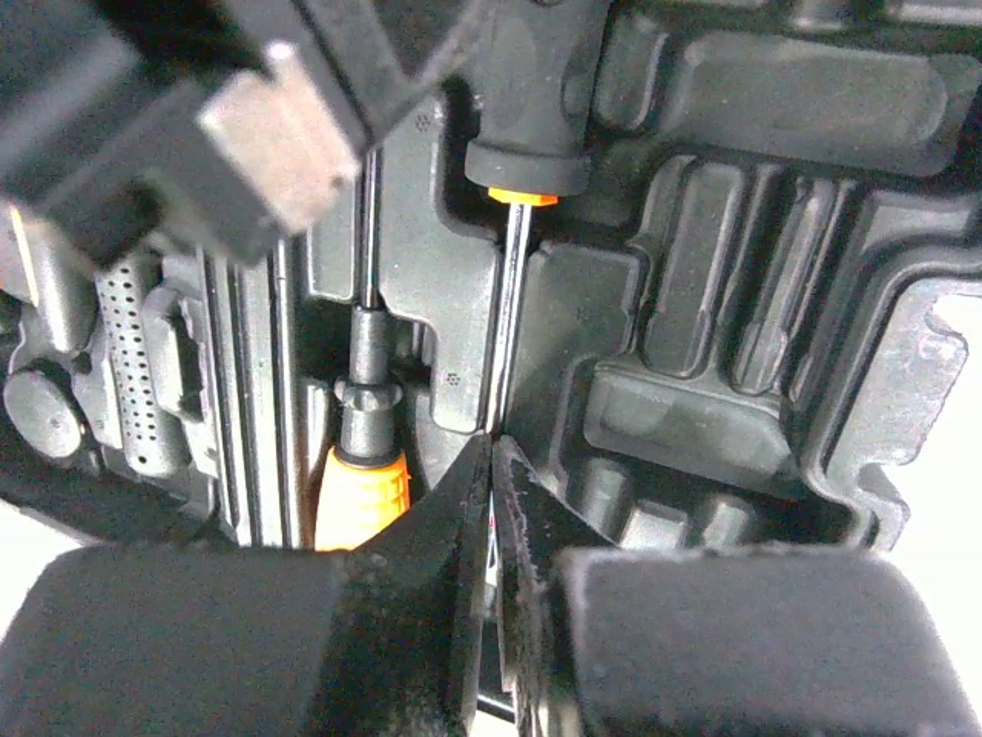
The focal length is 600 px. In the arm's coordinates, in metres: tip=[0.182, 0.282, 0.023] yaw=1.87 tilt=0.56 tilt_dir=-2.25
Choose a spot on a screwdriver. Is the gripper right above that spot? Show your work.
Screwdriver: at (365, 475)
Where the gripper would land: (493, 450)
Error right in the image ≈ -0.031 m
Error up in the image ≈ -0.007 m
Image right, in the arm's axes = (cos(yaw), sin(yaw)) = (cos(1.87), sin(1.87)) = (-0.295, 0.956)
Image up, in the arm's axes = (-sin(yaw), cos(yaw)) = (-0.956, -0.295)
Move = error right × image right + error up × image up = -0.031 × (-0.295, 0.956) + (-0.007) × (-0.956, -0.295) = (0.016, -0.028) m
Goal = tip + move = (0.182, 0.282) + (0.016, -0.028) = (0.198, 0.254) m
Distance to move = √(0.016² + (-0.028)²) = 0.032 m
Lined up (within 0.02 m)? 0.032 ≥ 0.02, so no
